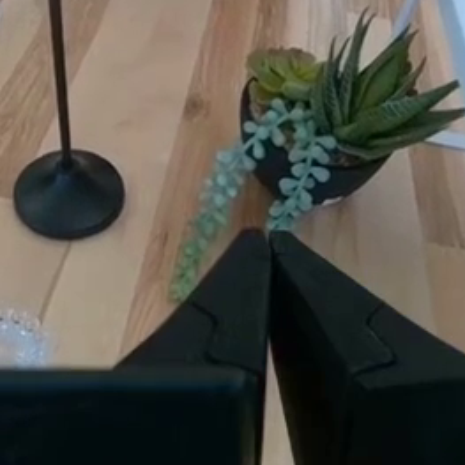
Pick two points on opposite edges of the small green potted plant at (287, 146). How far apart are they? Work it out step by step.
Real size ≈ 8.7 cm
Endpoints: (248, 82), (322, 202)
Apparent size = sqrt((322 - 248)^2 + (202 - 82)^2) = 141 px
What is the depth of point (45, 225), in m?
0.337
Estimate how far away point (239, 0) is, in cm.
54.3
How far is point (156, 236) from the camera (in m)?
0.351
